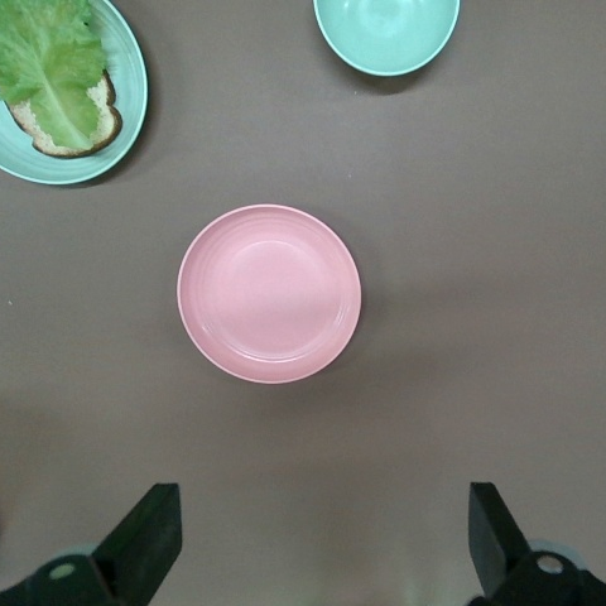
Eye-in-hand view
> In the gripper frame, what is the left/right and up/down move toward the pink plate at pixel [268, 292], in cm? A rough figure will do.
Left 9 centimetres / up 5 centimetres
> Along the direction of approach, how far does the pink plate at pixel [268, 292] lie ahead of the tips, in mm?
394 millimetres
